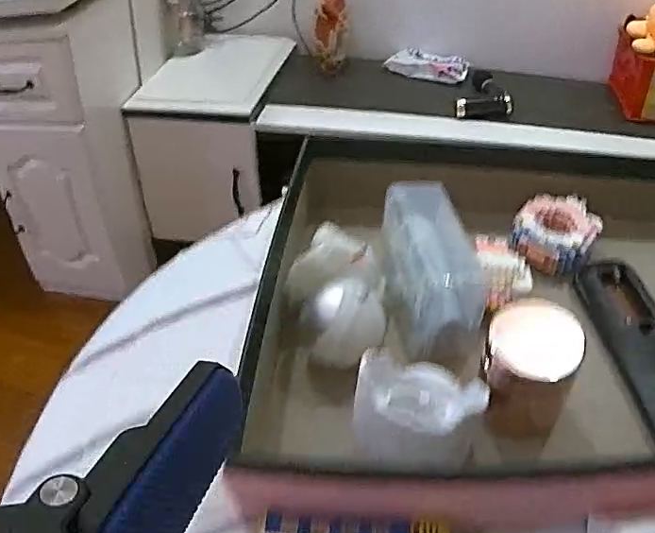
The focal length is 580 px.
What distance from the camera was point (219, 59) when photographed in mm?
1305

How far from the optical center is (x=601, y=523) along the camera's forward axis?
212mm

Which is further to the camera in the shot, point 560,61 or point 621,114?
point 560,61

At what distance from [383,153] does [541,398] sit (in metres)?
0.200

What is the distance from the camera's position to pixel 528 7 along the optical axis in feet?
4.031

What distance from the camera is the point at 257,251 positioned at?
1.251 feet

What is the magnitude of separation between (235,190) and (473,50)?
66.9 centimetres

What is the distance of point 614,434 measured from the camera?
0.261m

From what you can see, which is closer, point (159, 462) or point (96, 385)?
point (159, 462)

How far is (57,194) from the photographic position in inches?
45.28

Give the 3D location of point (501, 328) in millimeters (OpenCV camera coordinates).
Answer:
(77, 29, 252)

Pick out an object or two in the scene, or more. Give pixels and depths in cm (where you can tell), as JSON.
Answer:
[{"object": "low dark cabinet", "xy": [547, 115], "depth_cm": 115.3}, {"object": "white ball", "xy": [349, 318], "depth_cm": 27.8}, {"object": "clear box", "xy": [429, 266]}, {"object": "black case", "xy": [642, 361], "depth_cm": 27.8}, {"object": "copper can", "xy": [533, 361], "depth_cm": 23.8}]

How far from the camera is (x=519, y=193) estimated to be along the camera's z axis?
1.252 ft

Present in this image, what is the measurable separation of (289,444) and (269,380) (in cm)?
3.3

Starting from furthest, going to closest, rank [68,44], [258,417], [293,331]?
[68,44] > [293,331] > [258,417]

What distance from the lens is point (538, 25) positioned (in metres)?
1.252

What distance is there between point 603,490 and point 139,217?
4.158 ft

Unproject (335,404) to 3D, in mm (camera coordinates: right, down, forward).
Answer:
(2, 69, 289)
